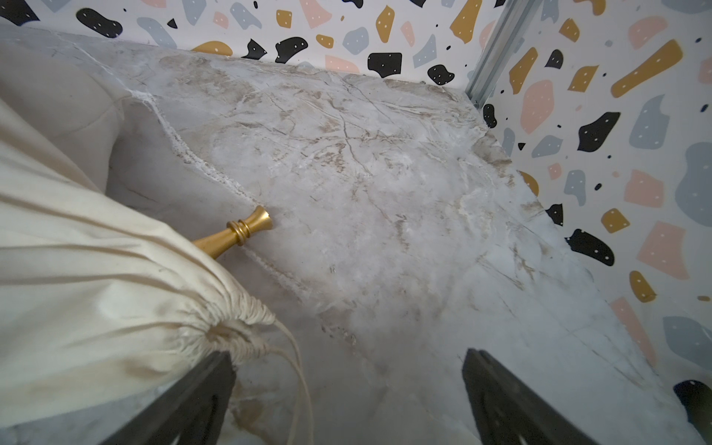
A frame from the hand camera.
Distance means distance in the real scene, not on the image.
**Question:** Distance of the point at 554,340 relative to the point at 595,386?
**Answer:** Roughly 3.1 cm in a straight line.

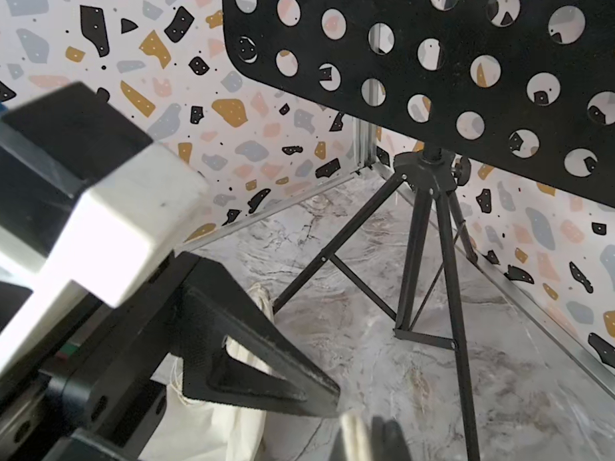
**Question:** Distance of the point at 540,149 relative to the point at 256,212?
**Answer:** Roughly 61.5 cm in a straight line.

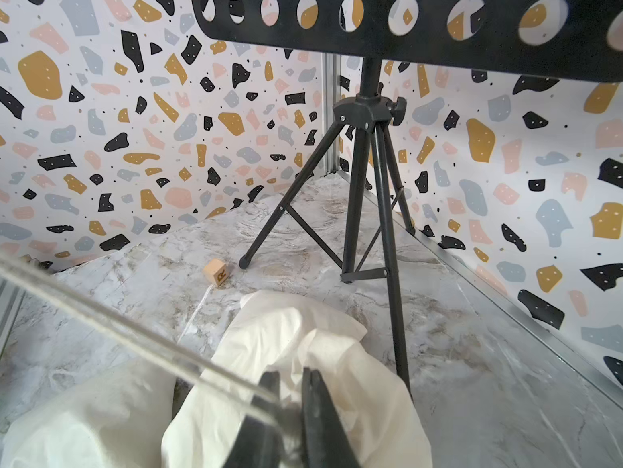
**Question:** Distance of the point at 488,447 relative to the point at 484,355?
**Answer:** Roughly 10.2 cm in a straight line.

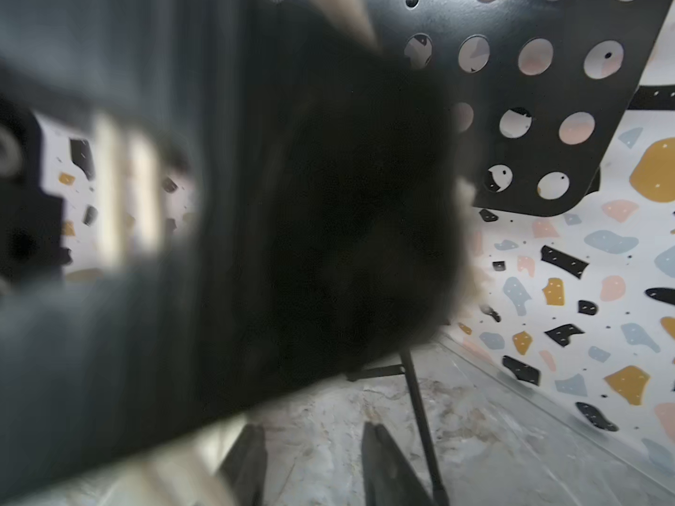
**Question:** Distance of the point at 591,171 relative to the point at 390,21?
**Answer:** Roughly 19.8 cm in a straight line.

